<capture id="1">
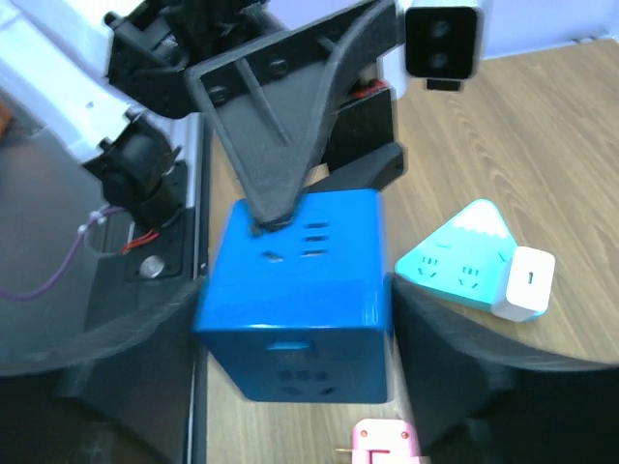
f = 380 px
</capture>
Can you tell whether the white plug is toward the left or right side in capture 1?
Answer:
right
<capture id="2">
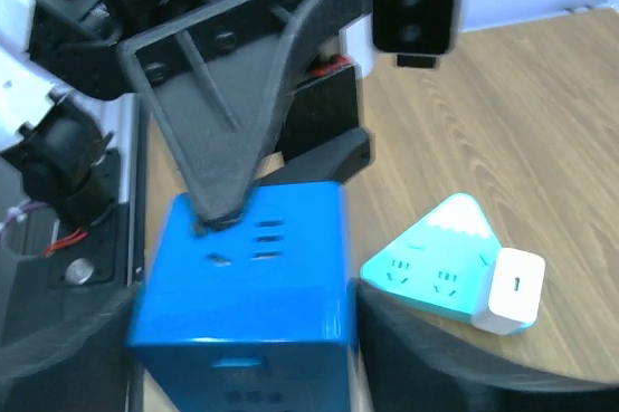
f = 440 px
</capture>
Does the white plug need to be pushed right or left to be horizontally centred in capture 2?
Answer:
left
